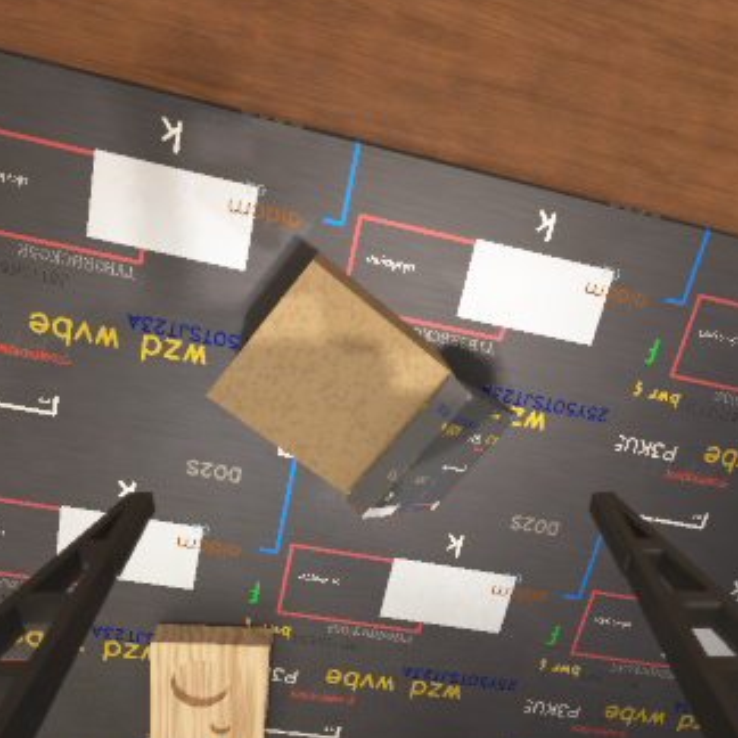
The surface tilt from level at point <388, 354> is 0 deg.
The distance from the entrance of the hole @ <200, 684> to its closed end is 0.5 centimeters.
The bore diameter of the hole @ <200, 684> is 2.9 centimeters.
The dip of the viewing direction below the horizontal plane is 75 deg.
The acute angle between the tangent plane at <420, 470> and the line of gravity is 40 deg.
